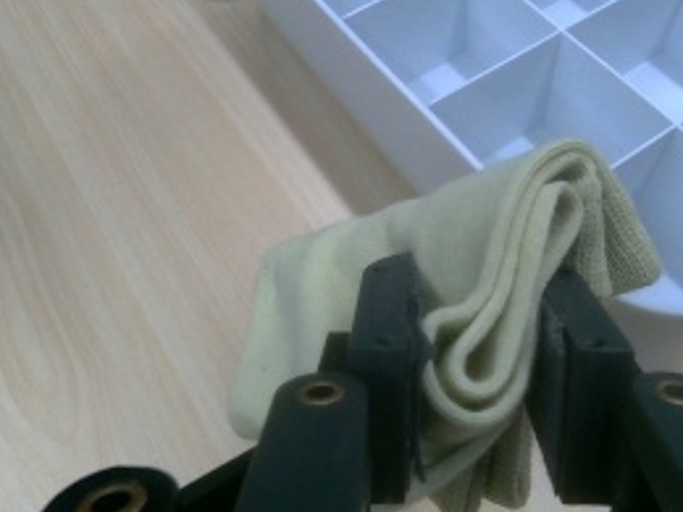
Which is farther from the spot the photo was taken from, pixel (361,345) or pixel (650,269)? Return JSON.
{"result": "pixel (650,269)"}
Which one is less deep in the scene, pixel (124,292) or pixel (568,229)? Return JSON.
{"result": "pixel (568,229)"}
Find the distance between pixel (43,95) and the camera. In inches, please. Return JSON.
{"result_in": 13.2}
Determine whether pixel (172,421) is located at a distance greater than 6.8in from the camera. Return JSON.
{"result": true}
